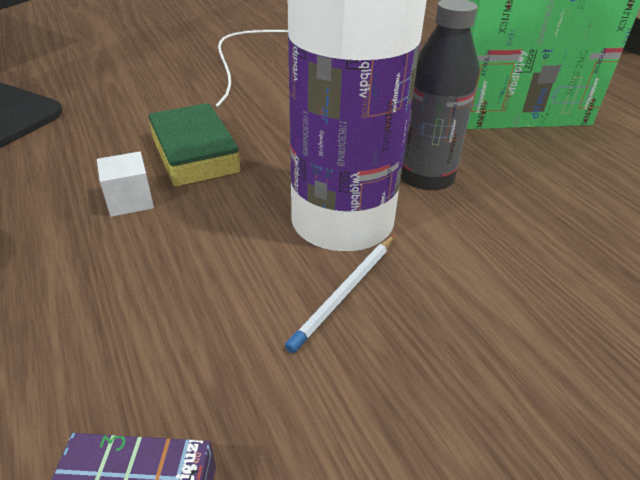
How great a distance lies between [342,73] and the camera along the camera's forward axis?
32.2cm

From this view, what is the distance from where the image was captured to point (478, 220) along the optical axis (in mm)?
451

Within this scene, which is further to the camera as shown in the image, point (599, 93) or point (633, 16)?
point (599, 93)

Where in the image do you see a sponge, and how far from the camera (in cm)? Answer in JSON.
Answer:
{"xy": [194, 144], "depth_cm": 48.1}

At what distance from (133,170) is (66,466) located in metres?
0.249

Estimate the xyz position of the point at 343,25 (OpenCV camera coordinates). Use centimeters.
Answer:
(1.4, -12.4, 30.4)

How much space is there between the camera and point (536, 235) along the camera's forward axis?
0.437 meters

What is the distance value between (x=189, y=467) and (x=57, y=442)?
9.2 cm

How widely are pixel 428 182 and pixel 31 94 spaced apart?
0.454m

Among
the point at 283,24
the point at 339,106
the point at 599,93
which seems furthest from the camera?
the point at 283,24

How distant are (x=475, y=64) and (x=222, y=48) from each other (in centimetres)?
43.0

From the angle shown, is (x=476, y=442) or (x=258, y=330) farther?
(x=258, y=330)

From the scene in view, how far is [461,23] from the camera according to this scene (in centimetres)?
39.7

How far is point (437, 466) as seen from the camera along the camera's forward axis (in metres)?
0.285

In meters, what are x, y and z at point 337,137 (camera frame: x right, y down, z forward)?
(0.012, -0.069, 0.351)

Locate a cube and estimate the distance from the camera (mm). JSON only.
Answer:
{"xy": [124, 183], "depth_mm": 429}

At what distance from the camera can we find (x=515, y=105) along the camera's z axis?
1.833ft

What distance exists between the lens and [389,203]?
405 millimetres

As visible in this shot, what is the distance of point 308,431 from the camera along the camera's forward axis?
0.982 ft
